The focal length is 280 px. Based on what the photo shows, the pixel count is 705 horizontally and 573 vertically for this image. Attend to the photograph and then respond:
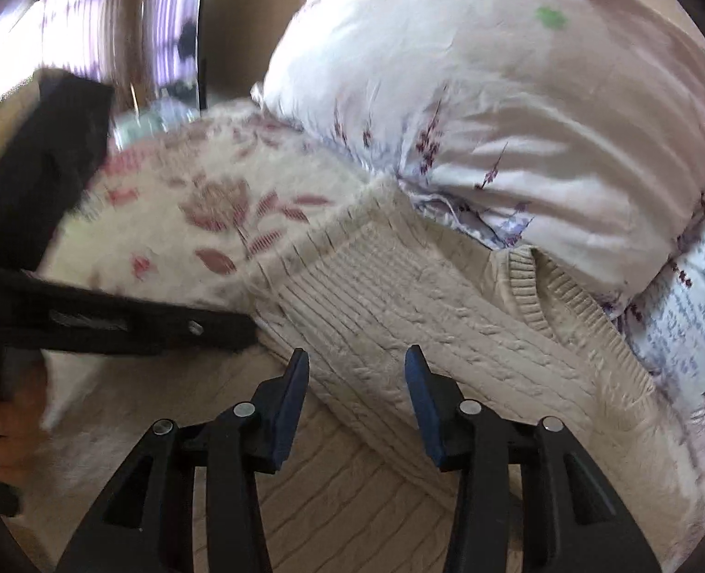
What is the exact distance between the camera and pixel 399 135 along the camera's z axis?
216mm

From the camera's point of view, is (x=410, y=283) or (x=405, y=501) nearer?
(x=405, y=501)

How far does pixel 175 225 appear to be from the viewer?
0.20m

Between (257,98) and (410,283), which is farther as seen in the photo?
(257,98)

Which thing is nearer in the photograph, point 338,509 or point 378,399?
point 338,509

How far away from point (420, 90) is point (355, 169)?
0.12 metres

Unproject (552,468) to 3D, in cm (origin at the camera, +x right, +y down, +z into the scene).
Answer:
(5.0, 4.6, 4.7)

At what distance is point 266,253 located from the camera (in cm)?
19.3

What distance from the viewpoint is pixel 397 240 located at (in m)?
0.19

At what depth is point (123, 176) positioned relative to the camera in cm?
23.4

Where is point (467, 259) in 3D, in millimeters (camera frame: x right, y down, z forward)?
(90, -21, 209)

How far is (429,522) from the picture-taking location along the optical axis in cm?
9.7

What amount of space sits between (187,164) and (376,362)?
287 mm

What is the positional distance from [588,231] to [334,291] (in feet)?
0.62

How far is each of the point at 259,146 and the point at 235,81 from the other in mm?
520

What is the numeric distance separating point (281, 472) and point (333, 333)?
0.08 meters

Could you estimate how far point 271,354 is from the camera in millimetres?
142

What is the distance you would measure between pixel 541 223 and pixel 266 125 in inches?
13.82

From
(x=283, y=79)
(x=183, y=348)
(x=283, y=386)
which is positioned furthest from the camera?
(x=283, y=79)

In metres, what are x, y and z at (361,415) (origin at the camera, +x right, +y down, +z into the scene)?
(0.004, 0.063, 0.130)

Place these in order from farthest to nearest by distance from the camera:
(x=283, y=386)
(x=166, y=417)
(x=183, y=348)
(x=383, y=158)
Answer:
(x=383, y=158)
(x=183, y=348)
(x=166, y=417)
(x=283, y=386)

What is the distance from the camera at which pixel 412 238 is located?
0.19 metres

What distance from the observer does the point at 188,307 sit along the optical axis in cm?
11.7
